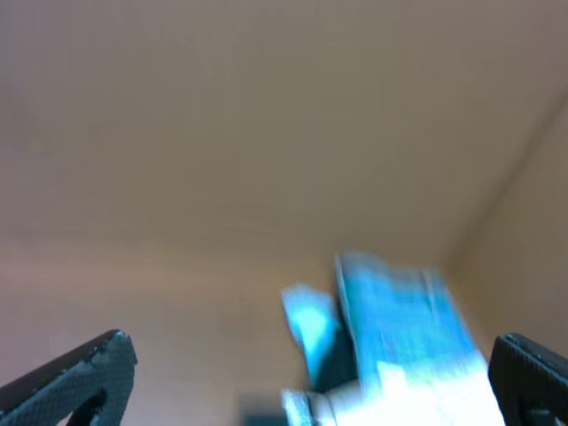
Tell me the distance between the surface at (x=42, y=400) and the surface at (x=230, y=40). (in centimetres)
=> Approximately 38.6 cm.
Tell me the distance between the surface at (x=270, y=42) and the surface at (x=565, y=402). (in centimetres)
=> Approximately 40.2 cm.
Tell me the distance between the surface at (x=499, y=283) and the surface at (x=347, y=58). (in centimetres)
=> Approximately 39.3 cm.
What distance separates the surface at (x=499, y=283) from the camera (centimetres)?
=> About 54.7 cm from the camera.
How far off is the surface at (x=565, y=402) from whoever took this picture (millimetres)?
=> I'd say 65 mm.
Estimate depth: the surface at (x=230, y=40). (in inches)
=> I'd estimate 15.5 in.
